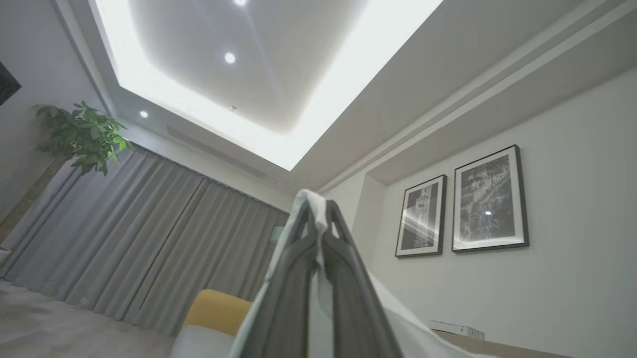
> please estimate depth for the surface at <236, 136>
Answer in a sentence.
The surface at <236, 136> appears at a camera distance of 307.6 cm.
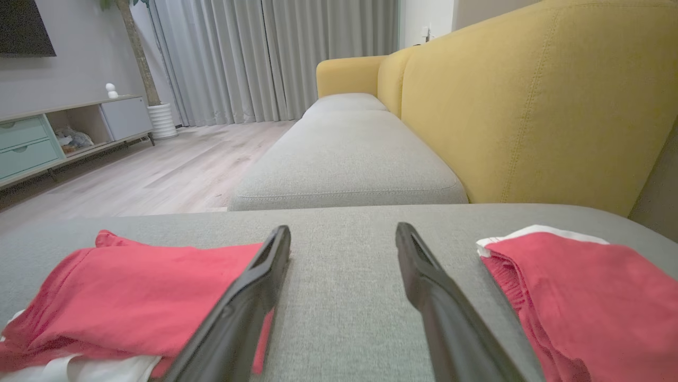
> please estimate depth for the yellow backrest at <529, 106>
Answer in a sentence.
The yellow backrest at <529, 106> appears at a camera distance of 43.6 cm.
